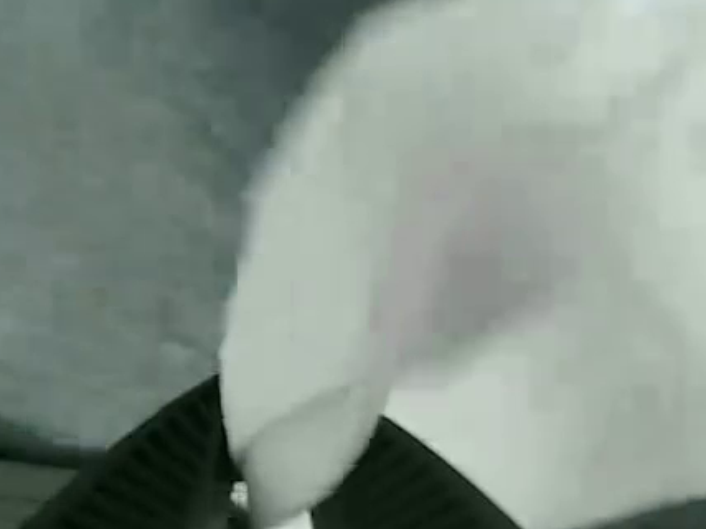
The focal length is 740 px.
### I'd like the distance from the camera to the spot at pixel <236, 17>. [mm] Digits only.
213

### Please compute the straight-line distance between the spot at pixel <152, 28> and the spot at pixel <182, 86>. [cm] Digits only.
1.9

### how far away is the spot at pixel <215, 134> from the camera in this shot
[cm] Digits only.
22.1

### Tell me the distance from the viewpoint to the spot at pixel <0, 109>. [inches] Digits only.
8.9

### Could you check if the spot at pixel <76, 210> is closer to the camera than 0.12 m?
No

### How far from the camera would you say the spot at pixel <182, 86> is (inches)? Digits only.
8.6

